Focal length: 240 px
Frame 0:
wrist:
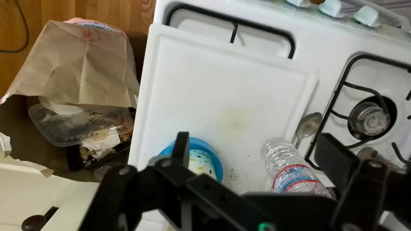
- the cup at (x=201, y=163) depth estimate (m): 0.376
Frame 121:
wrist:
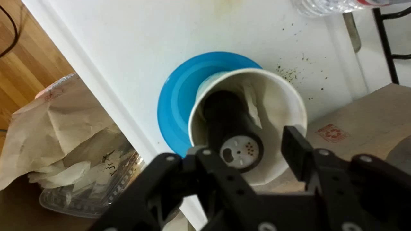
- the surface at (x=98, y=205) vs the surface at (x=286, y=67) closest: surface at (x=286, y=67)
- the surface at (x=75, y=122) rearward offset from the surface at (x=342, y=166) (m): 0.321
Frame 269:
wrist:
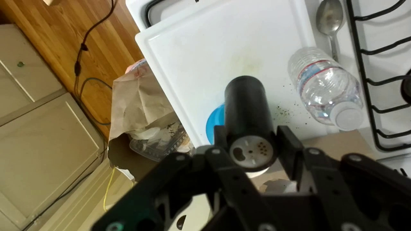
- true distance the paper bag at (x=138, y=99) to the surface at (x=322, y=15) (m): 0.524
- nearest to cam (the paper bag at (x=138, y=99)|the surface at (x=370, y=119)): surface at (x=370, y=119)
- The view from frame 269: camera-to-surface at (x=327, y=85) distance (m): 0.258
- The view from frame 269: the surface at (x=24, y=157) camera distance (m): 1.304
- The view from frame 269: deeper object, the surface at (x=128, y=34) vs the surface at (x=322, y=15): surface at (x=128, y=34)
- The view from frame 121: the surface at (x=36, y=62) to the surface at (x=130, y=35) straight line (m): 1.189
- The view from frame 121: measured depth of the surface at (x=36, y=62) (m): 1.151
